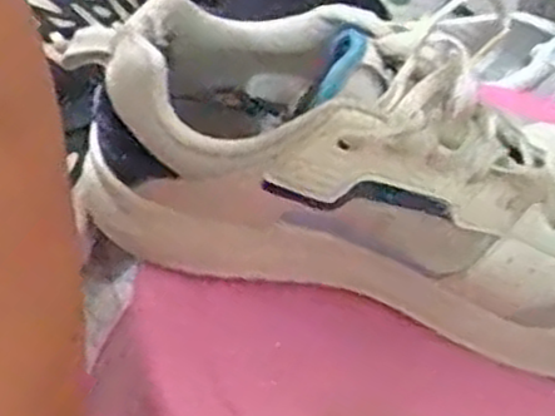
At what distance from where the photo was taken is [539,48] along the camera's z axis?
648 millimetres

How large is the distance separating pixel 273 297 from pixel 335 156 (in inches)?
4.13

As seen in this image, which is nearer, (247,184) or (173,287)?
(247,184)

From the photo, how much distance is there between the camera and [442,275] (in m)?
0.393

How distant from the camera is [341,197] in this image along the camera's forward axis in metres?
0.364

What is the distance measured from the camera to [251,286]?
441 millimetres

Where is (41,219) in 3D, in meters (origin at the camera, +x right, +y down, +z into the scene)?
(-0.066, 0.003, 0.263)

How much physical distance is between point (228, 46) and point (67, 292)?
0.636 ft

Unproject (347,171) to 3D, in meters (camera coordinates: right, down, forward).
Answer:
(0.027, -0.014, 0.360)

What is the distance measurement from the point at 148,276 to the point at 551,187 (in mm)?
186

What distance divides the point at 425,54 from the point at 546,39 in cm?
29.6

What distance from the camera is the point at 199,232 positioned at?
16.61 inches

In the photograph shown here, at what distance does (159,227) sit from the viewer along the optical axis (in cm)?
42.7

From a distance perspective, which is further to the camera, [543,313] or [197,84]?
[197,84]

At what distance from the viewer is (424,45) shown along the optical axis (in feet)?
1.273

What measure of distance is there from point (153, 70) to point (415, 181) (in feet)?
0.378

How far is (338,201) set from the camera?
0.366 m

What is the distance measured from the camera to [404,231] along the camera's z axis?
383 mm

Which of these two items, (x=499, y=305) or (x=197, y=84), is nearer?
(x=499, y=305)

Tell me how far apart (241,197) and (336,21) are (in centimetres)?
9.0

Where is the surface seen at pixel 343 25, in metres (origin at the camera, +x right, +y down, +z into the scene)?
(0.029, -0.079, 0.407)
